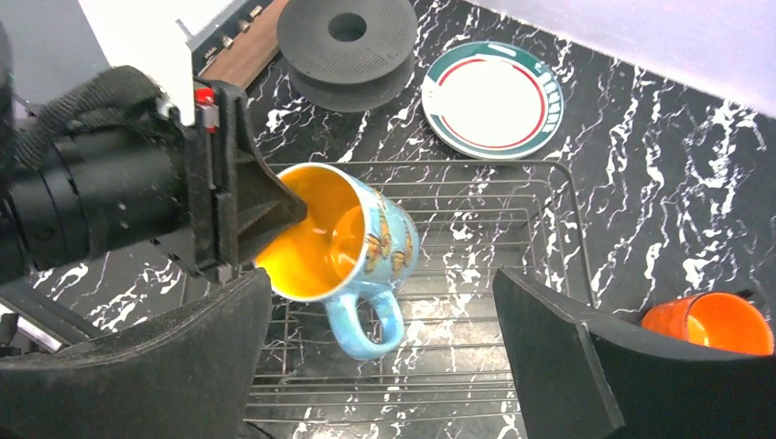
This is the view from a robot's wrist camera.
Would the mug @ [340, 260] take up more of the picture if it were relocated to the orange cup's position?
no
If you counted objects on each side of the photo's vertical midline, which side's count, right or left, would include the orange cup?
right
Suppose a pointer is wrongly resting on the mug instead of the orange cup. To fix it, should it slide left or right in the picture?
right
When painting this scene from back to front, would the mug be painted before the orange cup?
no
